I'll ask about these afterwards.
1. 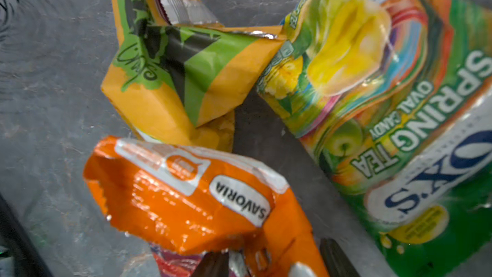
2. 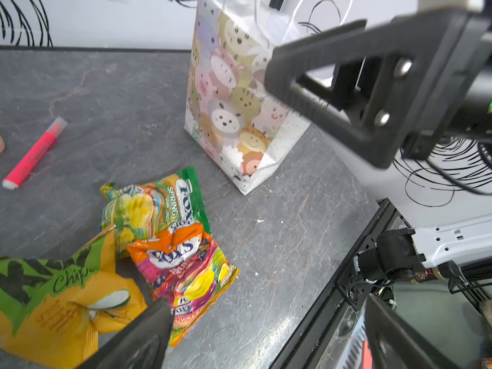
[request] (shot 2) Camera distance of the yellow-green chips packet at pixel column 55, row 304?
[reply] ~20.2 centimeters
